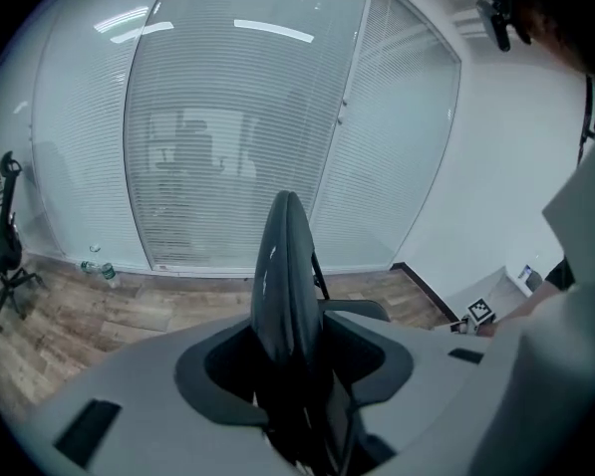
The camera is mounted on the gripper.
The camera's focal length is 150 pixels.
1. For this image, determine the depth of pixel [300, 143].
around 73.5 centimeters
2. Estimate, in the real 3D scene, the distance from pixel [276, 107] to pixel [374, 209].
around 95.6 centimeters
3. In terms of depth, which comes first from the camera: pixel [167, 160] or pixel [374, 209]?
pixel [167, 160]
